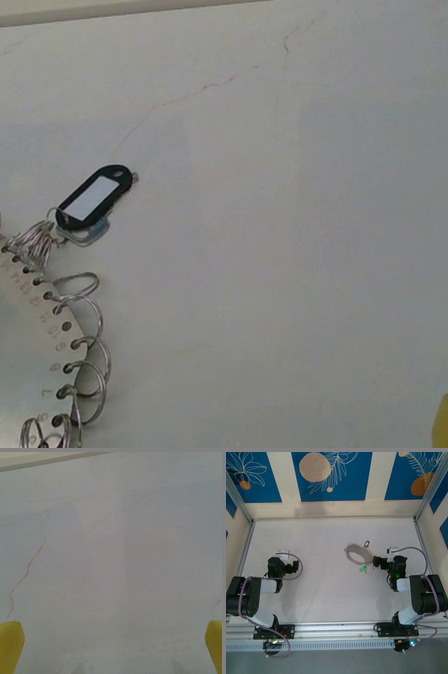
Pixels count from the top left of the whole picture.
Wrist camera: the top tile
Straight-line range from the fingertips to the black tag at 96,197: 16.3 centimeters.
